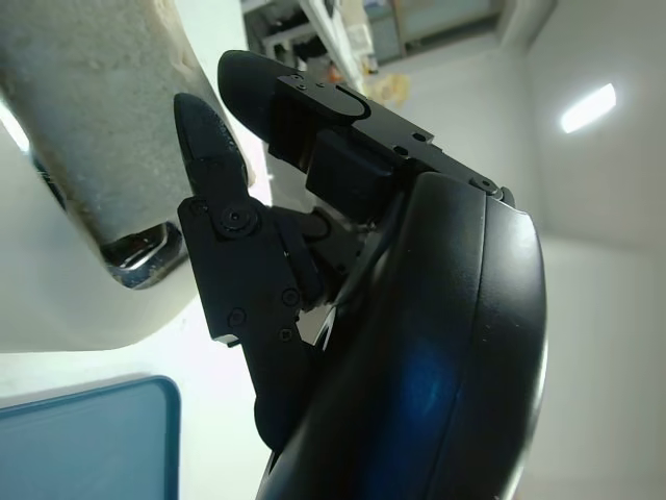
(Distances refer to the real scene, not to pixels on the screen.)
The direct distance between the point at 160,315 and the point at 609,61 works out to 4.6 metres.
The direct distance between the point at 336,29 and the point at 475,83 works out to 4.3 metres.
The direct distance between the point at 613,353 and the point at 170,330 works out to 4.1 metres.
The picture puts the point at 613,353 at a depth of 2.9 metres.
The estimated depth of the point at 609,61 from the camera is 3.1 metres.
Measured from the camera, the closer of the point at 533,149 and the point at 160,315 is the point at 160,315.
